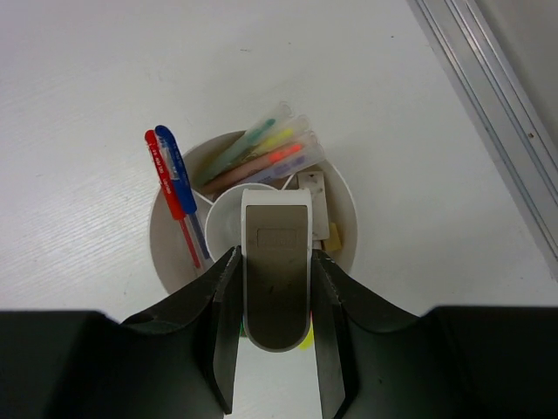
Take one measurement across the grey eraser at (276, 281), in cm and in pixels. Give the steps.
Real size: about 6.3 cm
Edge pixels: (276, 191), (276, 351)
Size in pixels = 351 - 191 = 160 px
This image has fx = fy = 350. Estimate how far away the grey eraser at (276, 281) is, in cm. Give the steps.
Depth = focal length * real size / size in pixels = 350 * 6.3 / 160 = 13.8 cm
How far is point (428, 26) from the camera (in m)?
0.373
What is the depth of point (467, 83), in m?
0.375
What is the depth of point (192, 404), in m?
0.071
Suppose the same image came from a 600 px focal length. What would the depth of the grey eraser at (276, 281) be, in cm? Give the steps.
Depth = focal length * real size / size in pixels = 600 * 6.3 / 160 = 23.6 cm
